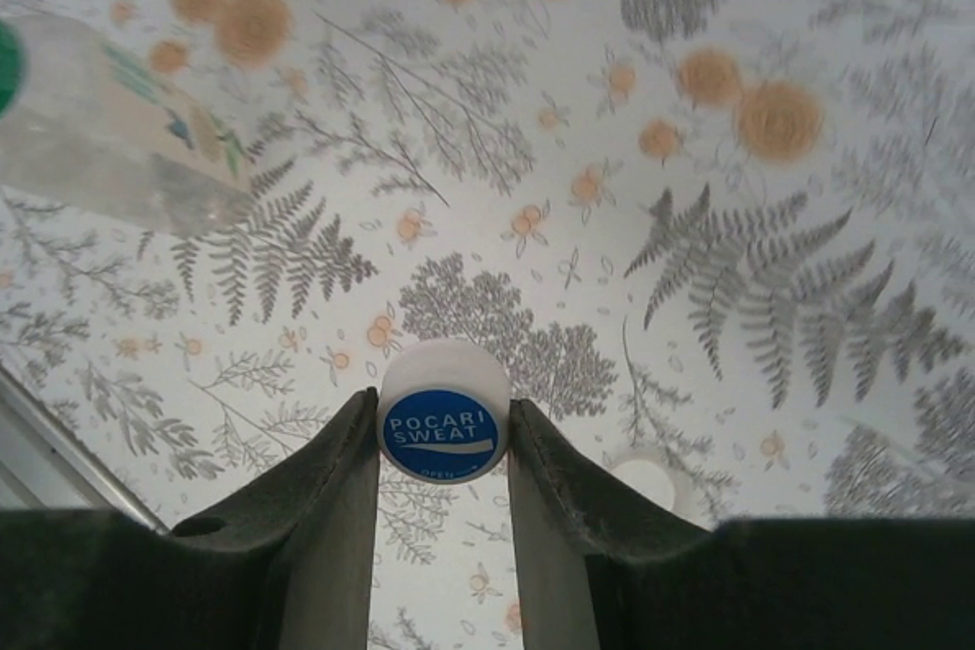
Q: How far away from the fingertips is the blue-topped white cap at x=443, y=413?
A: About 15 millimetres
